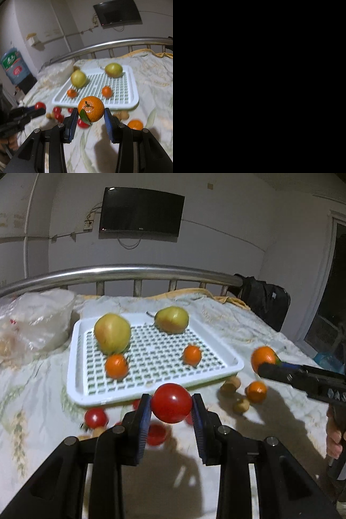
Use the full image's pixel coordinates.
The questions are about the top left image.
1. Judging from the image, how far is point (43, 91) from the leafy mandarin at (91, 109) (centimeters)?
My estimate is 48 centimeters.
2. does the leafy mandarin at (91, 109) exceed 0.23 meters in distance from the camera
no
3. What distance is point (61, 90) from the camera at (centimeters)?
About 37 centimeters.
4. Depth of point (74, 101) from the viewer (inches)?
Estimated at 12 inches.
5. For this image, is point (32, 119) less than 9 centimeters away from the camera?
no
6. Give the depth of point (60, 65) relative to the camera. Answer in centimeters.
That's 44 centimeters.
